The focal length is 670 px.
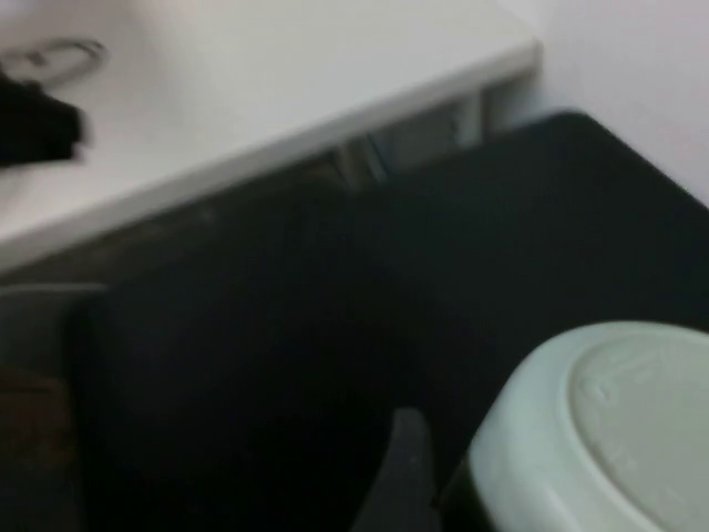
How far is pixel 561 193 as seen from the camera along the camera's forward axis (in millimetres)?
648

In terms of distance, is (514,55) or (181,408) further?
(514,55)

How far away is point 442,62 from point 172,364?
0.454 metres

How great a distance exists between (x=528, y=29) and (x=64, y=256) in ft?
1.892

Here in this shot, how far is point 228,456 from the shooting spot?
0.511 metres

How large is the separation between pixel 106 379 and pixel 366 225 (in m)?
0.277

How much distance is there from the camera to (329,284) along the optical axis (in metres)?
0.613

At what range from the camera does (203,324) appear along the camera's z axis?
0.603m

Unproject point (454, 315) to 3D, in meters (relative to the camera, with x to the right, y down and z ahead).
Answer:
(0.093, 0.035, 0.568)

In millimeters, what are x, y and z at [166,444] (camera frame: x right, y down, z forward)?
(-140, 134, 526)

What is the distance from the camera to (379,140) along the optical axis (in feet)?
2.598

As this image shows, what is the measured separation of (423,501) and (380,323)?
0.491 metres

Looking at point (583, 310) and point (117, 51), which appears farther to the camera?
point (117, 51)

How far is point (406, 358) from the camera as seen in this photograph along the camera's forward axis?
1.789 feet

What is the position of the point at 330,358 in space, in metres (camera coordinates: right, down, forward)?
(-0.012, 0.071, 0.557)

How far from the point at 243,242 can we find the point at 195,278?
6.1 cm

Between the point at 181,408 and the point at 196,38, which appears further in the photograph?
the point at 196,38

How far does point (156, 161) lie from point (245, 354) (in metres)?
0.274

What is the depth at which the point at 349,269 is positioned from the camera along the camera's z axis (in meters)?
0.621

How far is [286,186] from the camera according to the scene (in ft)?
2.445

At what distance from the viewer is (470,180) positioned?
2.238 ft
